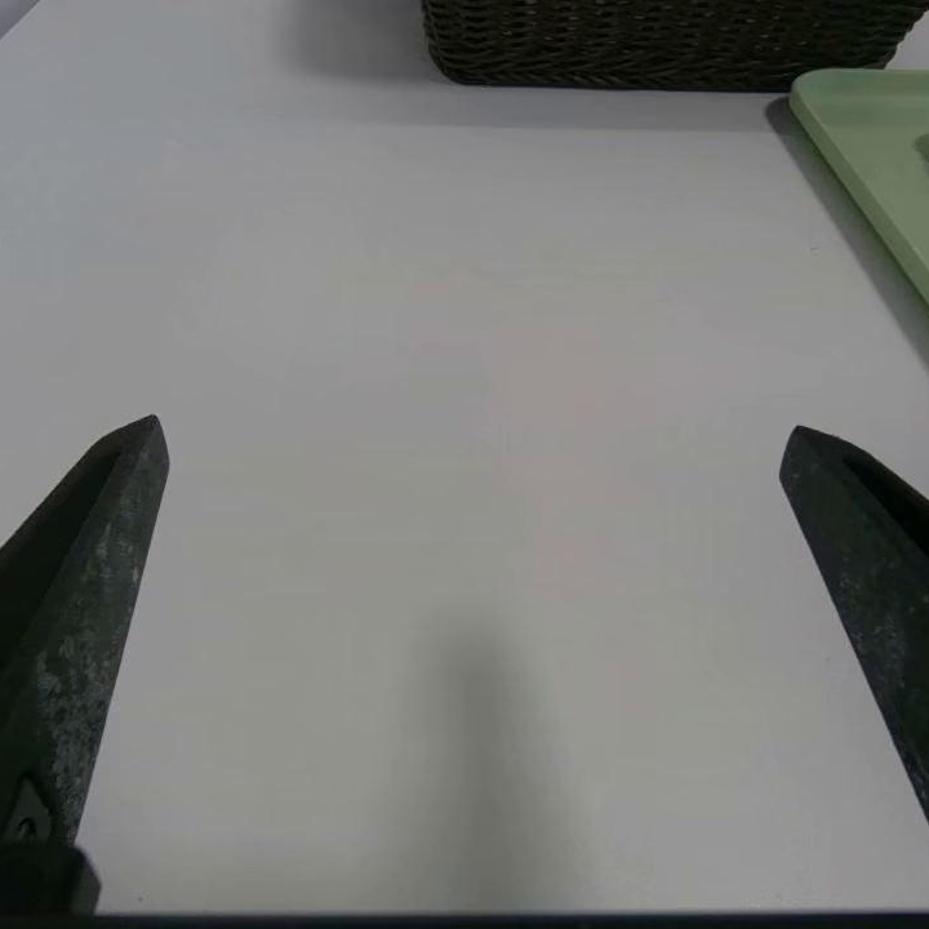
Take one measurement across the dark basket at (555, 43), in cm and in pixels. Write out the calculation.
True size ≈ 23.1 cm
Edges: (430, 45), (897, 45)
Apparent size = 897 - 430 = 467 px
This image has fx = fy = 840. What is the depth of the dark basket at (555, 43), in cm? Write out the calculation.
Depth = focal length * true size / apparent size = 840 * 23.1 / 467 = 41.6 cm
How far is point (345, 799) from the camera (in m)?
0.170
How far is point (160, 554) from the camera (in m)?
0.213
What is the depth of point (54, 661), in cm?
8.2
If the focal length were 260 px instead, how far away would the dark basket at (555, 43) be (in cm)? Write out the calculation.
Depth = focal length * true size / apparent size = 260 * 23.1 / 467 = 12.9 cm
